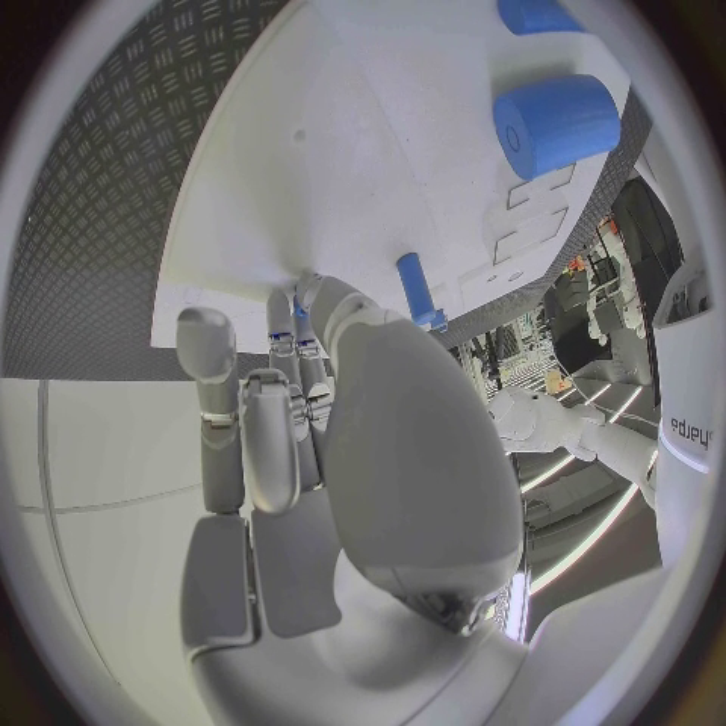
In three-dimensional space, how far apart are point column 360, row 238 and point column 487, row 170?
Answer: 87 mm
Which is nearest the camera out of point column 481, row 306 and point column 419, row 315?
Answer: point column 419, row 315
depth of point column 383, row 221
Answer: 112 mm
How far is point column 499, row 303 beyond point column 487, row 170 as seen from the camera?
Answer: 258 mm
